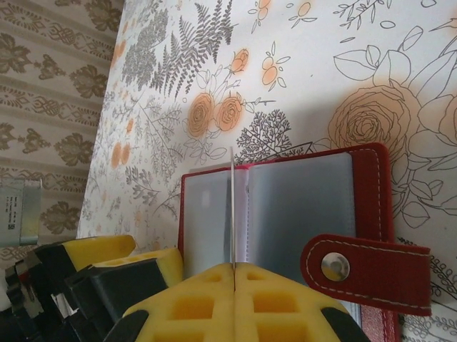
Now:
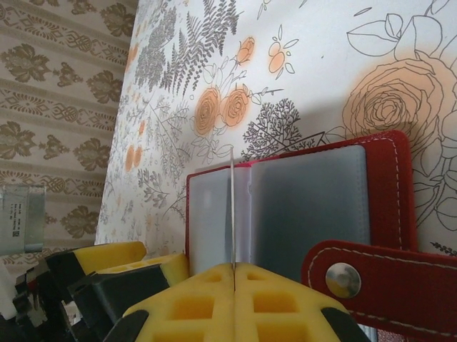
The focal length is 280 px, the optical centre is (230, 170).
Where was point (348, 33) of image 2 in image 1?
[334, 57]
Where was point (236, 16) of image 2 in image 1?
[231, 27]
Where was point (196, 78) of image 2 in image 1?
[189, 82]
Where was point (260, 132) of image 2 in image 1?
[253, 138]
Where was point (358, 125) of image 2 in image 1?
[342, 138]
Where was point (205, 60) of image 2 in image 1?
[198, 66]
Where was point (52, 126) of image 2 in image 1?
[32, 119]
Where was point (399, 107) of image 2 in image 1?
[375, 126]
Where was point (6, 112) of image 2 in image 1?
out of view
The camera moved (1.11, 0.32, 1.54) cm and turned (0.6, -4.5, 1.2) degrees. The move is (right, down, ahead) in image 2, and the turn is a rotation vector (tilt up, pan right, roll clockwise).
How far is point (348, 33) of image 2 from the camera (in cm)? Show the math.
Match in image 1: (334, 57)
Lens distortion: small
Corrected for the turn = (334, 57) rotated by (-0.6, 4.5, -1.2) degrees = (357, 54)
Parallax in y = 54 - 33 = 21 px
Pixels from centre = 54 - 170 = -116 px
Depth = (focal length * move down - pixels from centre * move ahead) / parallax = (280 * 0.32 - (-116) * 1.54) / 21 = (89.6 - (-178.64)) / 21 = 268.24 / 21 = 12.8 cm
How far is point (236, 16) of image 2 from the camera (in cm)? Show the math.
Match in image 1: (231, 27)
Lens distortion: small
Corrected for the turn = (231, 27) rotated by (-0.6, 4.5, -1.2) degrees = (250, 30)
Parallax in x = 250 - 236 = 14 px
Pixels from centre = 250 - 230 = 20 px
Depth = (focal length * move right - pixels from centre * move ahead) / parallax = (280 * 1.11 - 20 * 1.54) / 14 = (310.8 - 30.8) / 14 = 280 / 14 = 20.0 cm
